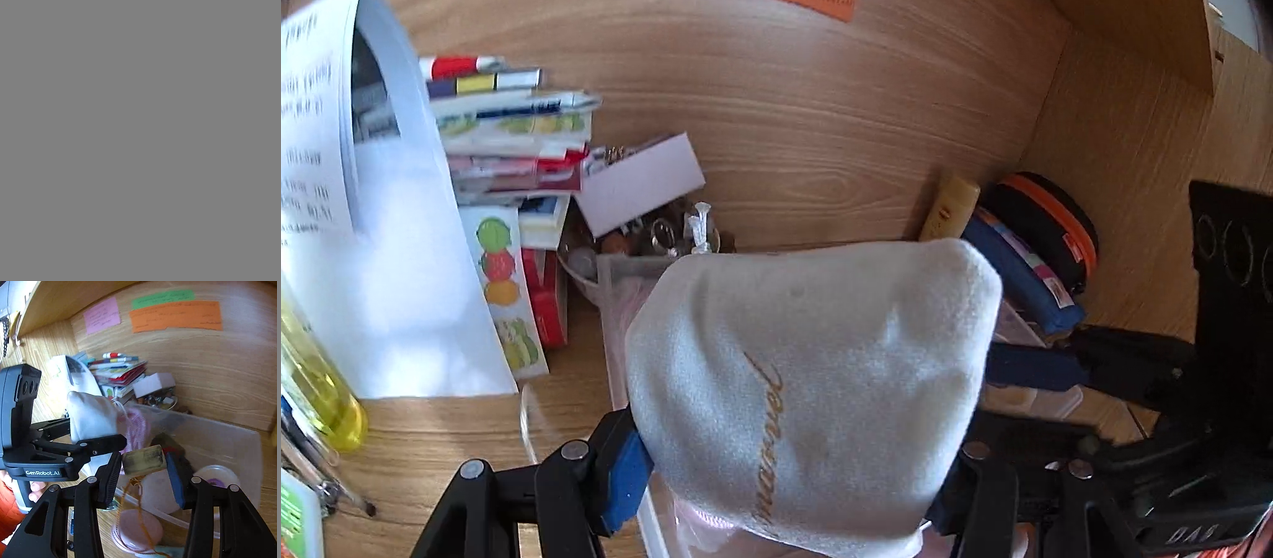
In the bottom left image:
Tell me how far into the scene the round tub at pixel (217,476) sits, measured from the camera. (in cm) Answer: 12.5
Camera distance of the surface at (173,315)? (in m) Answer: 0.206
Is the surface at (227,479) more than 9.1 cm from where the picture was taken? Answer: Yes.
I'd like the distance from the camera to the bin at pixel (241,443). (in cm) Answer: 17.0
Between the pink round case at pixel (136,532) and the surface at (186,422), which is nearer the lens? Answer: pink round case at pixel (136,532)
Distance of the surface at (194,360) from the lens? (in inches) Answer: 9.8
